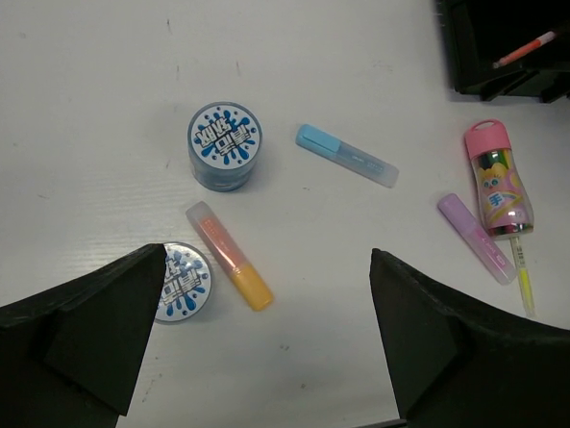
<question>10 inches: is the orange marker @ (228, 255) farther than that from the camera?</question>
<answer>Yes.</answer>
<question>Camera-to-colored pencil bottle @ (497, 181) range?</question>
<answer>15.9 inches or so.</answer>
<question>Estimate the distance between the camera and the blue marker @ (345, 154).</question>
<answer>The blue marker @ (345, 154) sits about 15.7 inches away.</answer>
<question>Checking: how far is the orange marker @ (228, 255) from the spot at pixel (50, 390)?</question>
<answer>Approximately 10.9 inches.</answer>
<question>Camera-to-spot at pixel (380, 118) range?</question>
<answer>It's about 17.0 inches away.</answer>
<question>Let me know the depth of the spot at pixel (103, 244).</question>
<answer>Close to 13.7 inches.</answer>
